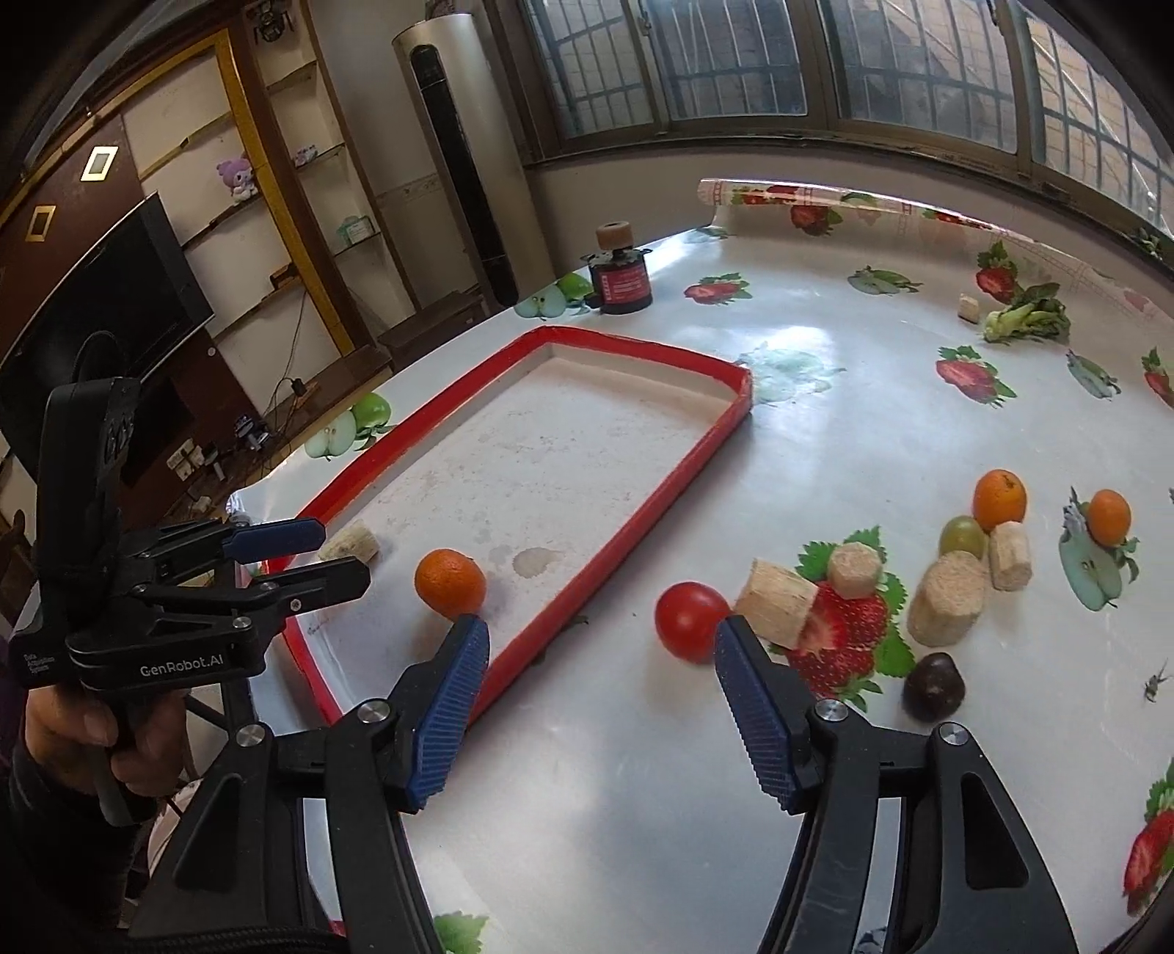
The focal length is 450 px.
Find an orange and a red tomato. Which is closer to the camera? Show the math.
Orange: pixel (450, 581), depth ≈ 20.1 cm
Red tomato: pixel (690, 610), depth ≈ 17.2 cm
Comparison: 17.2 < 20.1
Answer: red tomato
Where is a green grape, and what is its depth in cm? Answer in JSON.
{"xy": [960, 534], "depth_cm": 16.4}
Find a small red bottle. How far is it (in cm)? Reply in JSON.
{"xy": [621, 282], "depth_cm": 40.4}
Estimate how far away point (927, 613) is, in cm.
14.7
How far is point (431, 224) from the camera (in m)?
1.787
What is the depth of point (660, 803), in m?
0.146
